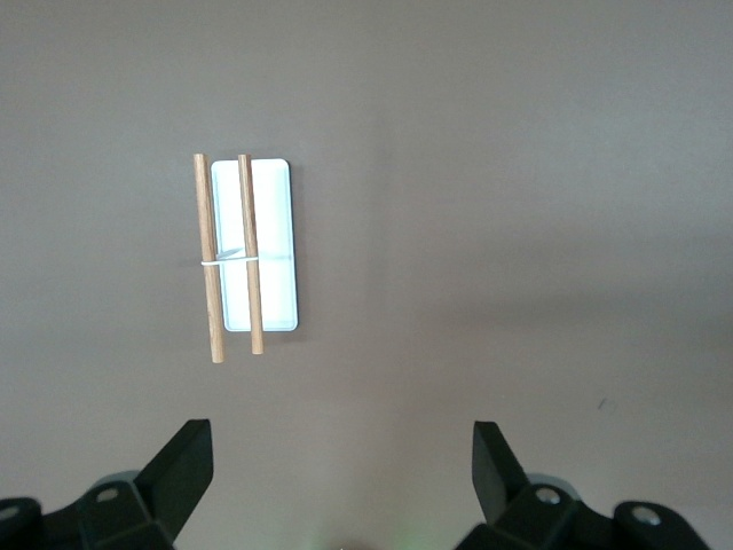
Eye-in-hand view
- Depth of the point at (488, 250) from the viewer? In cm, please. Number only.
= 62.1
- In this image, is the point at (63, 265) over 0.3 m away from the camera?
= Yes.
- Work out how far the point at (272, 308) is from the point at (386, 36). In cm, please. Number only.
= 40.1
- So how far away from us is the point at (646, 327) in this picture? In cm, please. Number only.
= 63.3
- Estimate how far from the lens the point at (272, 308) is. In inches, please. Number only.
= 25.1
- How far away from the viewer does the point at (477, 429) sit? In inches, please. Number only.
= 5.8
